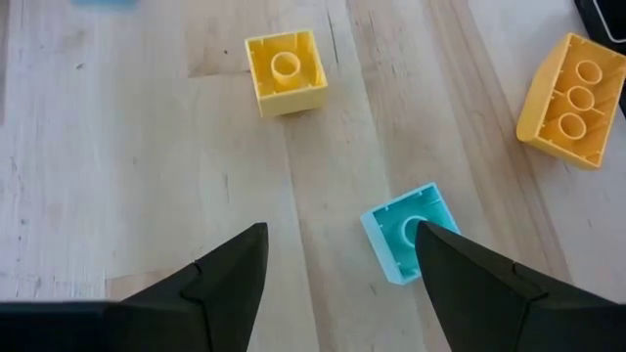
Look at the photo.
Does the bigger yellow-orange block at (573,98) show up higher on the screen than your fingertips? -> Yes.
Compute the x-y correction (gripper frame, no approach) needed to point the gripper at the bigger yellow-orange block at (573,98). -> Right by 11.4 centimeters / up by 4.1 centimeters.
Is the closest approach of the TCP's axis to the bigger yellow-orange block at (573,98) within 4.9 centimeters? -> No.
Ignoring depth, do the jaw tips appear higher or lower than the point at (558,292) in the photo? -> Higher.
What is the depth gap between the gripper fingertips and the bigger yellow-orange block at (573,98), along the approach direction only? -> Roughly 5.9 centimeters.
